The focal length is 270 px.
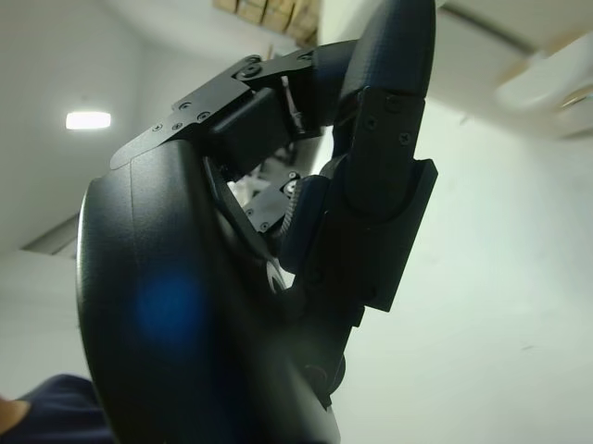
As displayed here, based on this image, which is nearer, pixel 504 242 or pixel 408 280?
pixel 504 242

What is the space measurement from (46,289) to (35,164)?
123.3 cm

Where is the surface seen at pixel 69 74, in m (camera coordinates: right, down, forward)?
(-2.053, -1.315, 2.538)

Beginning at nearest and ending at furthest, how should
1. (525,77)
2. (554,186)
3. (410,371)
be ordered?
(525,77) → (554,186) → (410,371)

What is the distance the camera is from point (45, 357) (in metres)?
2.233

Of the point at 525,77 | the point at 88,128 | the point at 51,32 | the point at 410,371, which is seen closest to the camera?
the point at 525,77

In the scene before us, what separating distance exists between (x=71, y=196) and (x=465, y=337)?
4.123 meters

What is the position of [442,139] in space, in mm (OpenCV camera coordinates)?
(158, -78, 284)

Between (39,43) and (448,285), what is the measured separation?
10.748 feet

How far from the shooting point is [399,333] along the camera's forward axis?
282mm

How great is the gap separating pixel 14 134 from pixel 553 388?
3434mm

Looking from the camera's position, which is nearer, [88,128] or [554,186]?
[554,186]

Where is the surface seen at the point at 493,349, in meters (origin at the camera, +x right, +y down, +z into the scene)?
(0.145, 0.096, 0.193)

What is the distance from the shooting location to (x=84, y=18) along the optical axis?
2407 mm

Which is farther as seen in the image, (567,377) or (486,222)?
(486,222)

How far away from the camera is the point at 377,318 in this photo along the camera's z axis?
32.0 centimetres

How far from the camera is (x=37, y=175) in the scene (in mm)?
2729

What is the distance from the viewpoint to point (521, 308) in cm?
18.3

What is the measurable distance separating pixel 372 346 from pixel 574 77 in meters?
0.295

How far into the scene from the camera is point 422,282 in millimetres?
268

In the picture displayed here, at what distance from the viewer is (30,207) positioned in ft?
9.261

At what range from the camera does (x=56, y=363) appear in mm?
2239

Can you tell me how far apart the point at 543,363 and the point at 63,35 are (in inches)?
134.99
